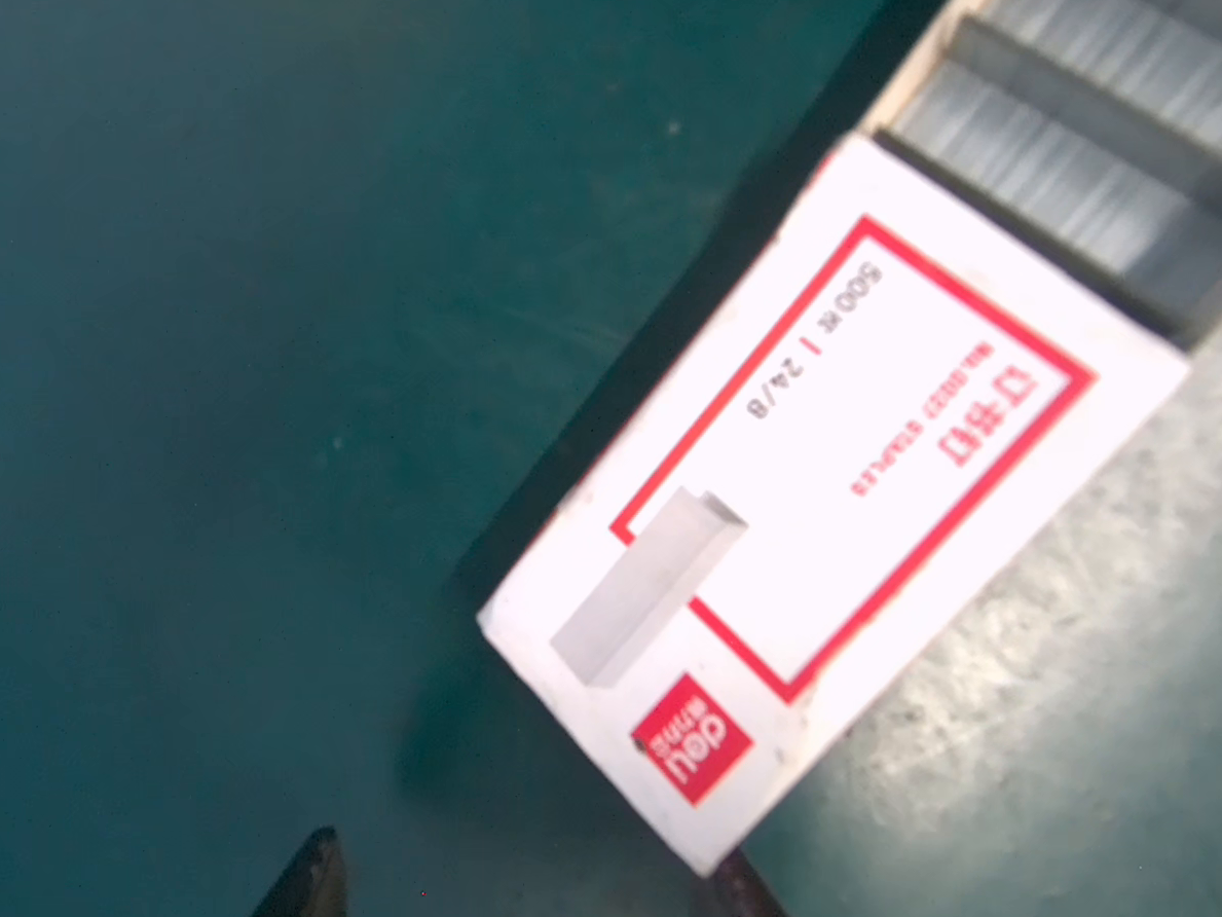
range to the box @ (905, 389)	7.3 centimetres
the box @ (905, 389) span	7.0 centimetres
